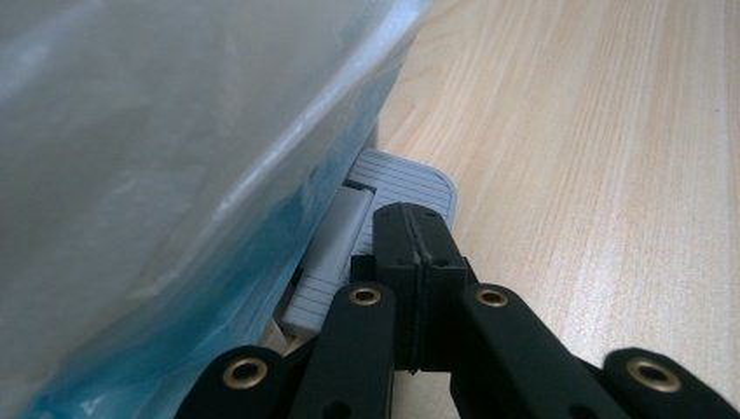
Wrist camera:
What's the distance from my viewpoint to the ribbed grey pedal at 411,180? 0.132 metres
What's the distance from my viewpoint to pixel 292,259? 0.095 metres
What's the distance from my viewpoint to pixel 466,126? 0.167 metres
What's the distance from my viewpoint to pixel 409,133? 0.167 metres
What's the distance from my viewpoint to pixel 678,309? 0.111 metres
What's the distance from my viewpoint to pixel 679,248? 0.123 metres
